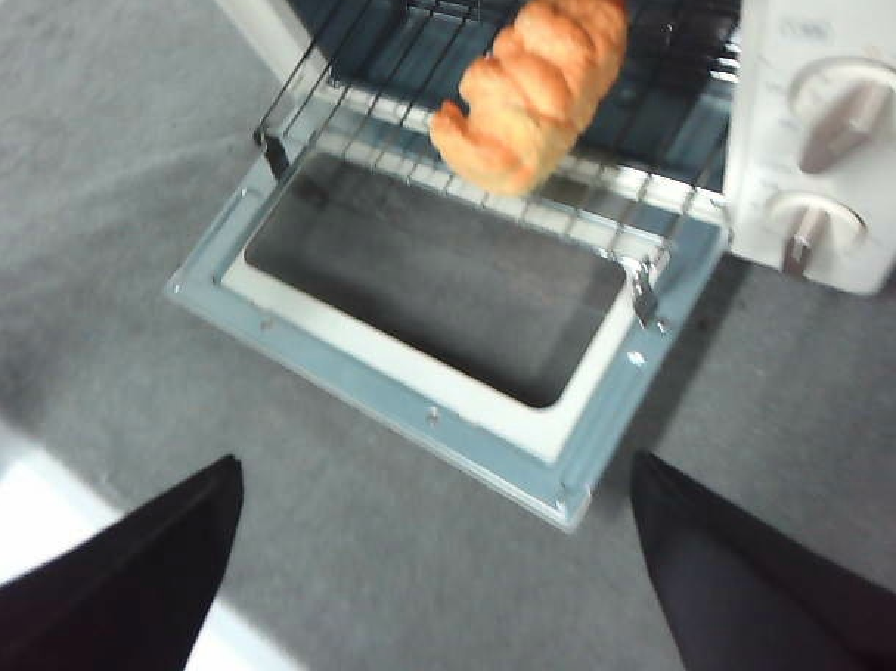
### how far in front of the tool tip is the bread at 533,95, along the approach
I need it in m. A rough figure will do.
0.21m.

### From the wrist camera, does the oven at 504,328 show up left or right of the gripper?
Confirmed: right.

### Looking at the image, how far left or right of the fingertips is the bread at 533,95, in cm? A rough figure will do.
4cm to the right or so.

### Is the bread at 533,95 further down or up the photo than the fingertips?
The bread at 533,95 is further up in the photo.

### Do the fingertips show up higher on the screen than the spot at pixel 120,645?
Yes.

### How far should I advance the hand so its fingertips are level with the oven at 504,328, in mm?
That'd be 253mm.

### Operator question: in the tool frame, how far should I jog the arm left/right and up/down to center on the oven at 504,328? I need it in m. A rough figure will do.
Go 0.04m to the right and 0.07m down.

